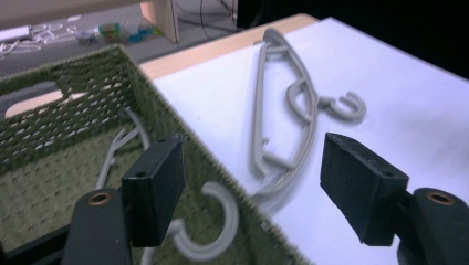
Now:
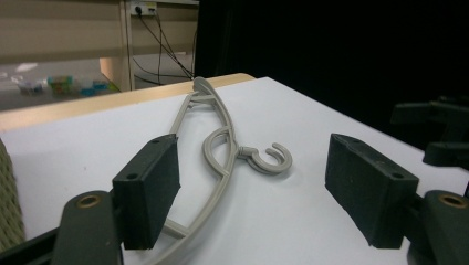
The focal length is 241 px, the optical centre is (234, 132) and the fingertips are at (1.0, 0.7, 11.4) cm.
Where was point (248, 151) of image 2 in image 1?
[327, 101]
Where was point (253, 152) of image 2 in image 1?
[332, 102]
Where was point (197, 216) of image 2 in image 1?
[298, 155]
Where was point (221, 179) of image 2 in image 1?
[308, 126]
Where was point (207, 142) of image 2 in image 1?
[290, 93]
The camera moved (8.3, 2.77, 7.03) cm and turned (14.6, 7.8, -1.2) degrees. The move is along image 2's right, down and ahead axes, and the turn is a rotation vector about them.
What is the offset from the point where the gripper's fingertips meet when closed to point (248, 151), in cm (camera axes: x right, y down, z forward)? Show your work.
Match in image 1: (327, 101)
Lens distortion: small
Without the rotation = (327, 101) rotated by (-14.6, -7.8, 1.2) degrees = (291, 164)
Disparity in x = 291 - 248 = 43 px
Pixels from centre = 291 - 234 = 57 px
Depth = (focal length * move right - pixels from centre * move ahead) / disparity = (241 * 8.3 - 57 * 7.03) / 43 = (2000.3 - 400.71) / 43 = 1599.59 / 43 = 37.2 cm
Right of the camera = (x - centre x) * depth / focal length = (248 - 234) * 37.2 / 241 = 2.2 cm
Down from the camera = (y - centre y) * depth / focal length = (151 - 132) * 37.2 / 241 = 2.9 cm
Offset = (right, down, depth) - fingertips = (2.2, 2.9, 37.2) - (1.0, 0.7, 11.4) = (1.2, 2.2, 25.8) cm
Between the fingers? no
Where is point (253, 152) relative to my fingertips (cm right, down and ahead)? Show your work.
Match in image 1: (332, 102)
Lens distortion: small
Without the rotation = (332, 102) rotated by (-14.6, -7.8, 1.2) degrees = (296, 165)
Disparity in x = 296 - 253 = 43 px
Pixels from centre = 296 - 234 = 62 px
Depth = (focal length * move right - pixels from centre * move ahead) / disparity = (241 * 8.3 - 62 * 7.03) / 43 = (2000.3 - 435.86) / 43 = 1564.44 / 43 = 36.4 cm
Right of the camera = (x - centre x) * depth / focal length = (253 - 234) * 36.4 / 241 = 2.9 cm
Down from the camera = (y - centre y) * depth / focal length = (152 - 132) * 36.4 / 241 = 3.0 cm
Offset = (right, down, depth) - fingertips = (2.9, 3.0, 36.4) - (1.0, 0.7, 11.4) = (1.9, 2.3, 25.0) cm
Between the fingers? no
